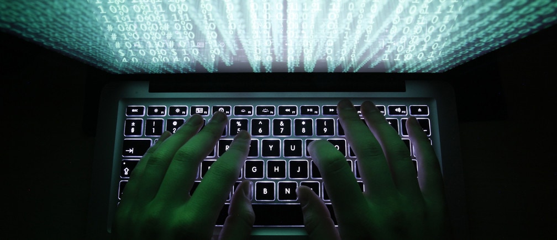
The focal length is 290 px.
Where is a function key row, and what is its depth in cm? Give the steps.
Position in the image: (271, 109)
Edges: (126, 111), (429, 109)
Span in the image = √((429 - 126)² + (111 - 109)²) = 303 px
Physical span ≈ 26.8 cm
Distance from the camera = focal length × physical span / span in the image = 290 × 26.8 / 303 = 25.7 cm
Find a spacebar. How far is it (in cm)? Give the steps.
Position in the image: (274, 214)
Edges: (219, 217), (334, 214)
Span in the image = √((334 - 219)² + (217 - 214)²) = 115 px
Physical span ≈ 9.4 cm
Distance from the camera = focal length × physical span / span in the image = 290 × 9.4 / 115 = 23.7 cm
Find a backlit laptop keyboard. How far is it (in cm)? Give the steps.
Position in the image: (266, 148)
Edges: (123, 144), (430, 135)
Span in the image = √((430 - 123)² + (144 - 135)²) = 307 px
Physical span ≈ 26.7 cm
Distance from the camera = focal length × physical span / span in the image = 290 × 26.7 / 307 = 25.2 cm
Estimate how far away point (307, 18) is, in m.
0.20
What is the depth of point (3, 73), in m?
0.27
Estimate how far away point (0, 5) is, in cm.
19.3
